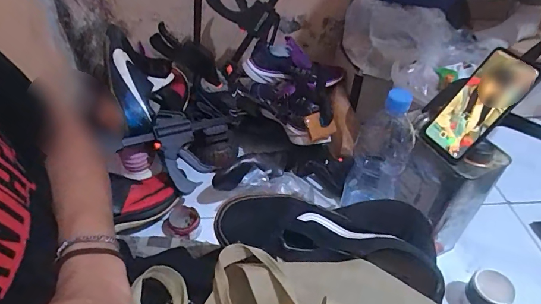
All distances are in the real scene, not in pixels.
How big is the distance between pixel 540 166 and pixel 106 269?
100.1cm

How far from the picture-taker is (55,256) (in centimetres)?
31.7

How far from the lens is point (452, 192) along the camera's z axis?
0.58 meters

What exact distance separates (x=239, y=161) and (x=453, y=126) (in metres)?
0.38

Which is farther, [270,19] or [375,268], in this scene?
[270,19]

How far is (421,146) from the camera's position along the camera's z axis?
1.975 ft

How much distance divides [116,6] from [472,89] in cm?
76.1

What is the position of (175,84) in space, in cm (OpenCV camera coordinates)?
(-24.7, -17.6, 97.9)

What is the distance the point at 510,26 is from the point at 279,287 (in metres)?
1.06

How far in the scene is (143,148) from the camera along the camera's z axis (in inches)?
29.58

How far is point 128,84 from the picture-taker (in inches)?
28.02

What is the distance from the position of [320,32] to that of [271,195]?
622mm

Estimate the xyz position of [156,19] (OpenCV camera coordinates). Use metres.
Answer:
(-0.275, -0.318, 0.903)

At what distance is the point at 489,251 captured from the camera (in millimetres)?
726

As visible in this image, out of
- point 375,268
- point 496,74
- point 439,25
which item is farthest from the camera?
point 439,25

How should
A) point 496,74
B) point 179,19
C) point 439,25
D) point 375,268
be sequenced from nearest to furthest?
point 375,268 < point 496,74 < point 439,25 < point 179,19

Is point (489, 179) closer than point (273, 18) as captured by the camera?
Yes

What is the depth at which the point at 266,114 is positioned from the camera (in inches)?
32.11

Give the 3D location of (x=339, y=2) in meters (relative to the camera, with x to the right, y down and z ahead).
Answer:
(0.173, -0.374, 0.936)

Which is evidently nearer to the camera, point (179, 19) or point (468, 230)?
point (468, 230)

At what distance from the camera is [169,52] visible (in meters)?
0.90

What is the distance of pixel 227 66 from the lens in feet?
2.91

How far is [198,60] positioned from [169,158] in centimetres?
27.6
